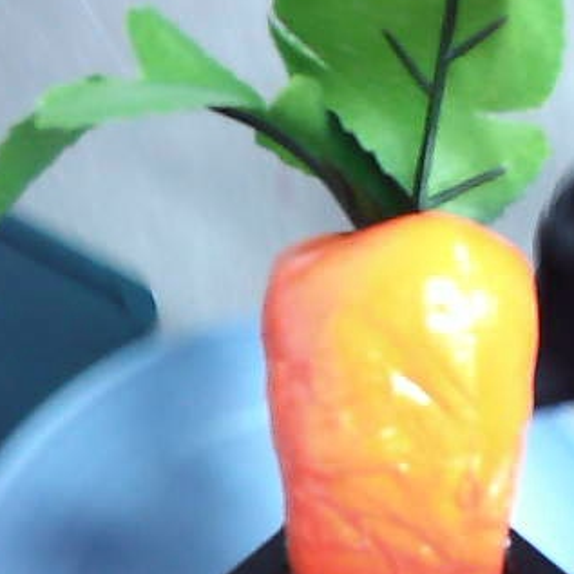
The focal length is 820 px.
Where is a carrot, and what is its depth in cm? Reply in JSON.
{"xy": [401, 321], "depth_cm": 9.6}
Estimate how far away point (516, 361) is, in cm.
10.3
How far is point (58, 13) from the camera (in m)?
0.495
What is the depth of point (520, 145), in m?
0.161
